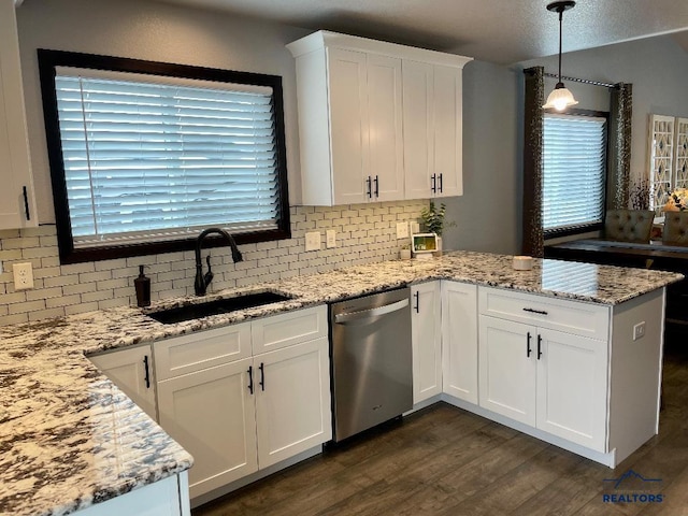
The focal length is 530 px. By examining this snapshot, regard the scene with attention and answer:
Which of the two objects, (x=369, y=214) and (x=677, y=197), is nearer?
(x=369, y=214)

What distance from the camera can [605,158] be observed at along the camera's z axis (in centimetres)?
590

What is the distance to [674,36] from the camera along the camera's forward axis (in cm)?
669

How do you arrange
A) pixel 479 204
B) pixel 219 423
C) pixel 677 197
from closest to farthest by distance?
pixel 219 423 → pixel 479 204 → pixel 677 197

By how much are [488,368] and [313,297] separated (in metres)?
1.20

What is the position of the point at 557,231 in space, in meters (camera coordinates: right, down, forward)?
(2.17, -0.27, 5.38)

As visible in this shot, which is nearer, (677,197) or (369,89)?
(369,89)

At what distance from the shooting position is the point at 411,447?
119 inches

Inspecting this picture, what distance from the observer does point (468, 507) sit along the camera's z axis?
2.46m

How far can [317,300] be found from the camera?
2770 mm

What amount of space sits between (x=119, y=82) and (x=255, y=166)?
2.87ft

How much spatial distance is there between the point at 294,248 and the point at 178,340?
1.21 metres

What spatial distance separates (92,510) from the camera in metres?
1.13

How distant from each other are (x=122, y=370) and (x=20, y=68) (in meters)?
1.34

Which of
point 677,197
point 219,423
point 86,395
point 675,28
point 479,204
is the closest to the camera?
point 86,395

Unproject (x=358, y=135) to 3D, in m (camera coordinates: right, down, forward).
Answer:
(0.09, -0.75, 3.26)

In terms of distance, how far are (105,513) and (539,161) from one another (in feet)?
14.4

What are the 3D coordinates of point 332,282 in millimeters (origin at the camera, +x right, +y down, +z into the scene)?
(-68, 147, 3211)

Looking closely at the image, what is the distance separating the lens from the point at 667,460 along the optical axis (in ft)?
9.12

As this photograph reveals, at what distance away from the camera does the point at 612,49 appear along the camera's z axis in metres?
5.86

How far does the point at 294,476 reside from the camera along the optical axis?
2762 millimetres

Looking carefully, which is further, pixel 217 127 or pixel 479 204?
pixel 479 204

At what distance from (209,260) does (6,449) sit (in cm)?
176
